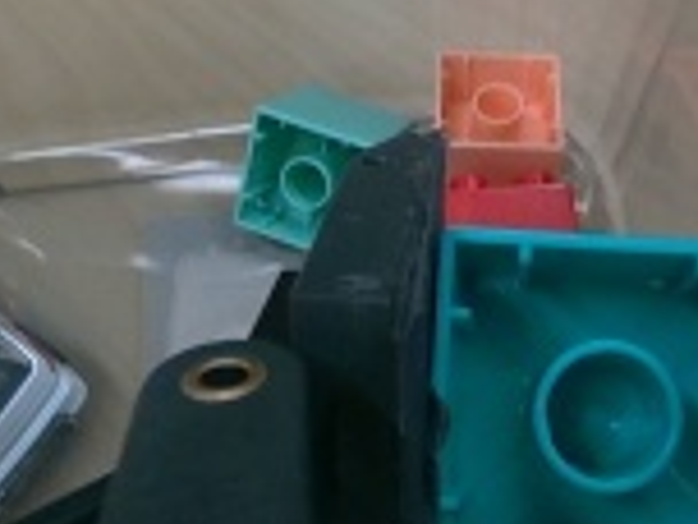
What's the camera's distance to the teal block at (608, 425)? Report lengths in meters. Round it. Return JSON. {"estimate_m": 0.09}
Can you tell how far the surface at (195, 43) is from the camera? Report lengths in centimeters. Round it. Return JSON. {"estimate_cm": 29}
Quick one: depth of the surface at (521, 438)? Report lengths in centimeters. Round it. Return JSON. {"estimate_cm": 9}
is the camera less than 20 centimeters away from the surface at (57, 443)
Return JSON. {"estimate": false}
